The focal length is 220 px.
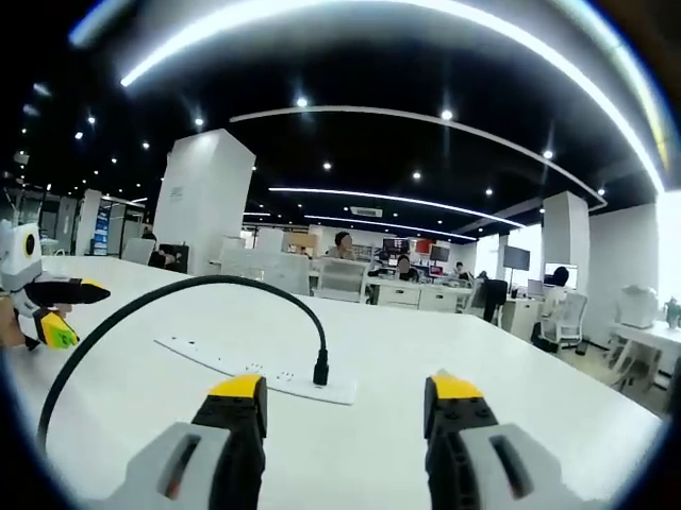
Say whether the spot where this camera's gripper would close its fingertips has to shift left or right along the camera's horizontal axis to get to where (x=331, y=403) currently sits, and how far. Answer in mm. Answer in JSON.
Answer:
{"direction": "left", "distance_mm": 25}

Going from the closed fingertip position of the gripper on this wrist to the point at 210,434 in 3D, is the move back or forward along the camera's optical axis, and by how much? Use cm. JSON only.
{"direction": "back", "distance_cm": 7.4}

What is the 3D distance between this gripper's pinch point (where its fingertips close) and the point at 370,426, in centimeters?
11.0

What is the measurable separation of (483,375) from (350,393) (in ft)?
0.747

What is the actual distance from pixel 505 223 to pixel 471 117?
3.603 meters

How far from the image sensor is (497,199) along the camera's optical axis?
12.884 feet

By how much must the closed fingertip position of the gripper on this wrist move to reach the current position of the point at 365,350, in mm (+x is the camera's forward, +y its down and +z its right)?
(256, 91, 27)

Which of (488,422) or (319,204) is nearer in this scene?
(488,422)

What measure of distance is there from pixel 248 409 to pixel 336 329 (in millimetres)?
415

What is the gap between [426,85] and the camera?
68.20 inches

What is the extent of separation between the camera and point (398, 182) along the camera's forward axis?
435.8 cm

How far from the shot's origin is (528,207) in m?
3.581

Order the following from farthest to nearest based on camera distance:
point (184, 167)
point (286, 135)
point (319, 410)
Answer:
point (286, 135)
point (184, 167)
point (319, 410)

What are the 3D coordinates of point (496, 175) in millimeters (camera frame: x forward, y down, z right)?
(3141, -1674, 2758)

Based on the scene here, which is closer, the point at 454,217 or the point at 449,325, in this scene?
the point at 449,325

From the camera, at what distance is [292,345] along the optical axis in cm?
35.6

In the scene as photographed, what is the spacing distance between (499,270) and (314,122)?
5.238 metres

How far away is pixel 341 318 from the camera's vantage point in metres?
0.594

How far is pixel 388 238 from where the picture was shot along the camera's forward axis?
4.991m

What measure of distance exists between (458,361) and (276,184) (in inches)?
215.20

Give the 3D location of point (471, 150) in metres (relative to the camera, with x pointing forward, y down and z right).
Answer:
(2.726, -1.827, 1.980)

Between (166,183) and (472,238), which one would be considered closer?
(166,183)

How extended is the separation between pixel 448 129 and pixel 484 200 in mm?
2457

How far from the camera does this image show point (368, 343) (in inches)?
16.42

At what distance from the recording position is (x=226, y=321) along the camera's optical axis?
0.415m

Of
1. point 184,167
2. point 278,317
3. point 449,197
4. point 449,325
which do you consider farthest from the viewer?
point 449,197

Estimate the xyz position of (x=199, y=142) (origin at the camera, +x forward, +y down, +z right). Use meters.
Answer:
(2.224, -1.691, -1.943)
